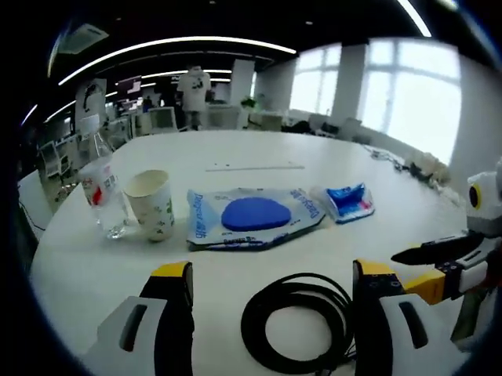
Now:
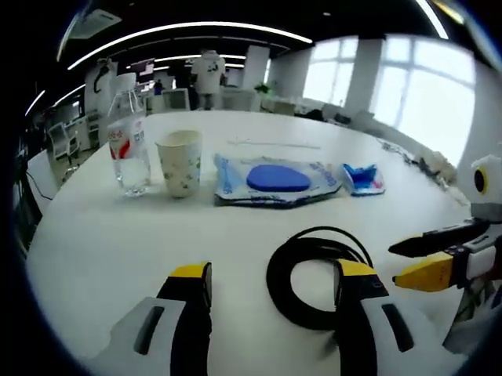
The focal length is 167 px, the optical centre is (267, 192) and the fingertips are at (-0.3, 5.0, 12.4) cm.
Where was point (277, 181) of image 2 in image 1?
[253, 218]
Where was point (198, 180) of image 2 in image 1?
[172, 222]
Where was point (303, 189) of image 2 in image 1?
[282, 224]
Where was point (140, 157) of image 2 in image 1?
[113, 201]
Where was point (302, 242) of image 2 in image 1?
[277, 290]
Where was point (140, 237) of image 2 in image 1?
[122, 284]
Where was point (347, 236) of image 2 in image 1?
[326, 281]
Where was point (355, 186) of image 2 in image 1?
[340, 213]
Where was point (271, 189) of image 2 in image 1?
[247, 229]
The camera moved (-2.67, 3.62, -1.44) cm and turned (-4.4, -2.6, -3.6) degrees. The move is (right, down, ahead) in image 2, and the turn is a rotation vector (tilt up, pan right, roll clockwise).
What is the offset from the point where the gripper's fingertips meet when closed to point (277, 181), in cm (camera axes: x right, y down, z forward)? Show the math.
Same point in image 1: (253, 218)
Lens distortion: small
Without the rotation = (253, 218) rotated by (4.4, 2.6, 3.6) degrees = (260, 204)
Shift in y = 204 − 181 = 23 px
Pixels from centre = 204 − 192 = 12 px
Depth = (focal length × move down − pixels from centre × move ahead) ÷ shift = (167 × 3.62 − 12 × (-1.44)) ÷ 23 = (604.54 − (-17.28)) ÷ 23 = 621.82 ÷ 23 = 27.0 cm
Right of the camera ≈ 1.5 cm
Down from the camera ≈ -1.9 cm
From the fingertips = (right, down, depth) − fingertips = (1.5, -1.9, 27.0) − (-0.3, 5.0, 12.4) = (1.8, -6.9, 14.6) cm
Between the fingers? no
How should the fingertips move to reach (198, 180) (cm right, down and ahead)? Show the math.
Same point in image 1: (172, 222)
Lens distortion: too large to triangulate
Depth ≈ 22.3 cm
Right of the camera ≈ -9.8 cm
Down from the camera ≈ -1.8 cm
From the fingertips = (right, down, depth) − fingertips = (-9.8, -1.8, 22.3) − (-0.3, 5.0, 12.4) = (-9.5, -6.8, 9.9) cm
Between the fingers? no
